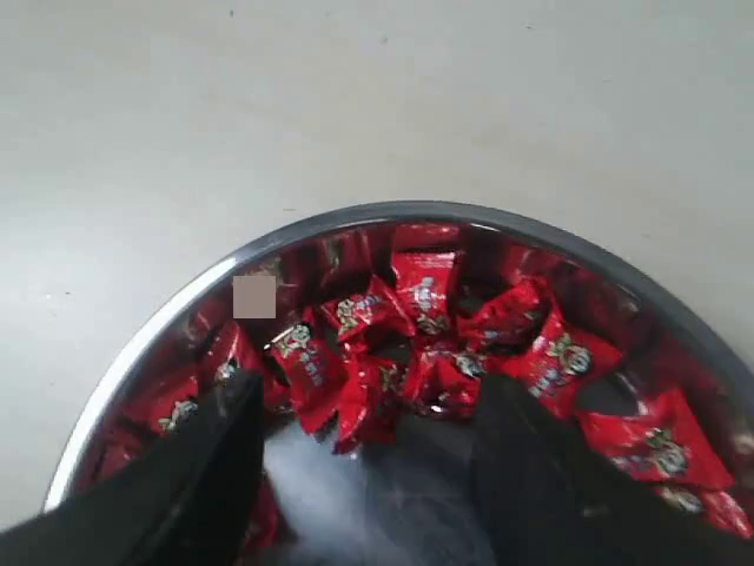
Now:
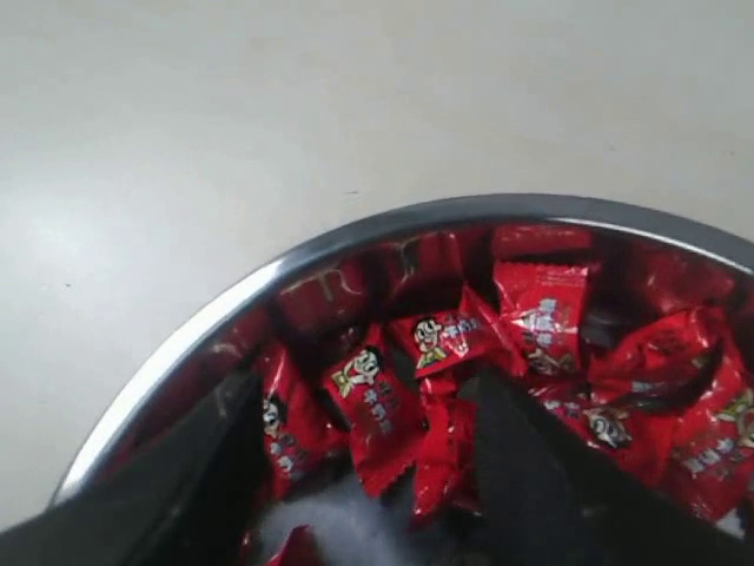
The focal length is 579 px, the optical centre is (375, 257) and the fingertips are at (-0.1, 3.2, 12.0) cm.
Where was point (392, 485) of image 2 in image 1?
[325, 424]
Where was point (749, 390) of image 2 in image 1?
[566, 334]
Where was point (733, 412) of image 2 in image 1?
[556, 349]
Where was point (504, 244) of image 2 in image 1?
[400, 240]
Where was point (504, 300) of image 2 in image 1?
[398, 280]
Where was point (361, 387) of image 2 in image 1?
[296, 351]
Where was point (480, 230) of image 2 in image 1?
[384, 229]
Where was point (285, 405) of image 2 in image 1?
[240, 366]
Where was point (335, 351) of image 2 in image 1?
[278, 328]
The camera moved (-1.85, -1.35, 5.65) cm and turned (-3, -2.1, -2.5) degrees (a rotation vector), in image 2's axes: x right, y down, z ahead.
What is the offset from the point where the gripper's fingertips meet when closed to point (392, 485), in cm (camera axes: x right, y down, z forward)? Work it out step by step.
In image 1: (325, 424)
Lens distortion: small
With the camera's turn undone = (325, 424) rotated by (3, 2.1, 2.5) degrees = (340, 389)
Parallax in y = 389 − 485 = -96 px
Pixels from centre = 389 − 257 = 132 px
Depth = (focal length × move down − pixels from centre × move ahead) / parallax = (579 × (-1.35) − 132 × 5.65) / (-96) = (-781.65 − 745.8) / (-96) = -1527.45 / (-96) = 15.9 cm
Right of the camera = (x − centre x) × depth / focal length = (392 − 375) × 15.9 / 579 = 0.5 cm
Down from the camera = (y − centre y) × depth / focal length = (485 − 257) × 15.9 / 579 = 6.3 cm
Offset = (right, down, depth) − fingertips = (0.5, 6.3, 15.9) − (-0.1, 3.2, 12.0) = (0.6, 3.1, 3.9) cm
Is that point where the fingertips would close? no
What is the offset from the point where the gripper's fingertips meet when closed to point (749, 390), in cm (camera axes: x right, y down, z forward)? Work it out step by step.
In image 1: (566, 334)
Lens distortion: small
With the camera's turn undone = (566, 334) rotated by (3, 2.1, 2.5) degrees = (586, 313)
Parallax in x = 586 − 749 = -163 px
Pixels from centre = 586 − 375 = 211 px
Depth = (focal length × move right − pixels from centre × move ahead) / parallax = (579 × (-1.85) − 211 × 5.65) / (-163) = (-1071.15 − 1192.15) / (-163) = -2263.3 / (-163) = 13.9 cm
Right of the camera = (x − centre x) × depth / focal length = (749 − 375) × 13.9 / 579 = 9.0 cm
Down from the camera = (y − centre y) × depth / focal length = (390 − 257) × 13.9 / 579 = 3.2 cm
Offset = (right, down, depth) − fingertips = (9.0, 3.2, 13.9) − (-0.1, 3.2, 12.0) = (9.1, 0.0, 1.9) cm
Is that point where the fingertips would close? no
